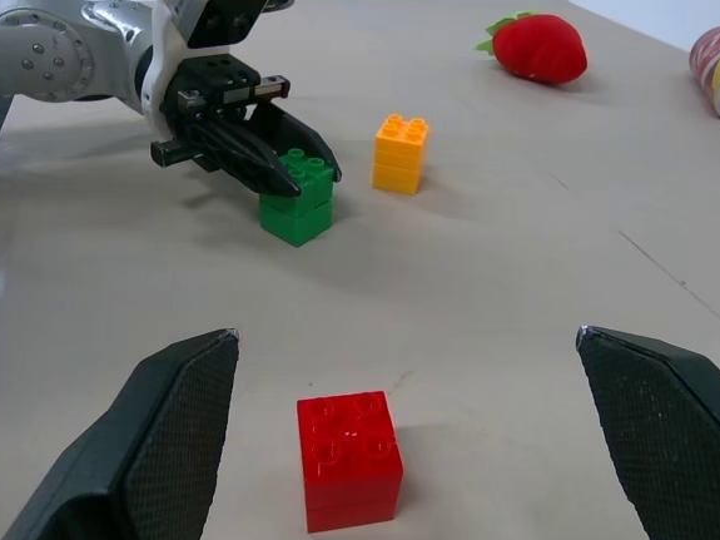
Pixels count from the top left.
i wonder if the red cube located at (349, 460) is wider than 0.05 m
Options: Yes | No
Answer: No
how long is the red cube located at (349, 460)
Options: 0.094 m | 0.010 m | 0.021 m | 0.045 m
Answer: 0.045 m
the depth at the red cube located at (349, 460)?
Options: 0.015 m | 0.148 m | 0.032 m | 0.069 m
Answer: 0.148 m
